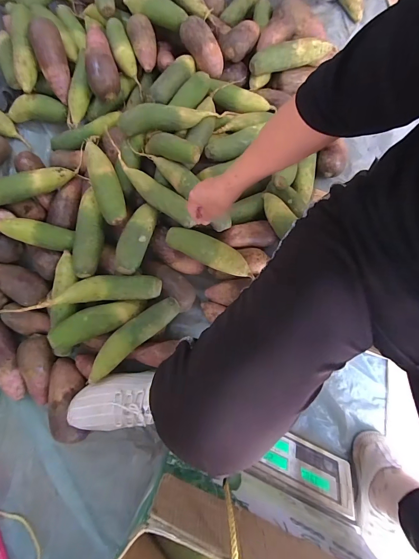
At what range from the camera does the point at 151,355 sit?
632mm

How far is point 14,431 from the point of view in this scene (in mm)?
683

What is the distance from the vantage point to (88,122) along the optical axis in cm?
74.5

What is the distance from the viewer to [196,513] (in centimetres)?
36.7

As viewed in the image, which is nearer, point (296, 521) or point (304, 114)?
point (304, 114)

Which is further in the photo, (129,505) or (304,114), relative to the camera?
(129,505)

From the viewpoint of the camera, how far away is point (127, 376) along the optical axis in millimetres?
621

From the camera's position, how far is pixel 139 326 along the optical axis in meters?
0.603

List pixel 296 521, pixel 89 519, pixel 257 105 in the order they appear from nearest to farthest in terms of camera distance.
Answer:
1. pixel 296 521
2. pixel 89 519
3. pixel 257 105

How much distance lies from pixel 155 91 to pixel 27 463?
2.911 feet

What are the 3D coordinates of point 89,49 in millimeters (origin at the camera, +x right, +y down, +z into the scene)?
(-288, -554, 659)

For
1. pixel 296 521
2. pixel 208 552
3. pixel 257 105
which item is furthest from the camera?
pixel 257 105

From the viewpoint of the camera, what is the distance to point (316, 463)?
649mm

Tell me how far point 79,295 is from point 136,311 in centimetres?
11.9

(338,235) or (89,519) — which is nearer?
(338,235)

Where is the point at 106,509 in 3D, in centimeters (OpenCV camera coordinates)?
(-21.5, 46.6, 65.3)

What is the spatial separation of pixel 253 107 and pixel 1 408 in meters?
0.925

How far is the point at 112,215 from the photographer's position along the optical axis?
61.7cm

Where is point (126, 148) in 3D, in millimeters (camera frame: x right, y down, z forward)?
(-196, -308, 666)

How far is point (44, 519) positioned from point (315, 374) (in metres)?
0.711

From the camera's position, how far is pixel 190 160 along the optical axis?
60.2cm

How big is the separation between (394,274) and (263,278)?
13.3 cm

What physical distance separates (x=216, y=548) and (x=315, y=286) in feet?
0.934
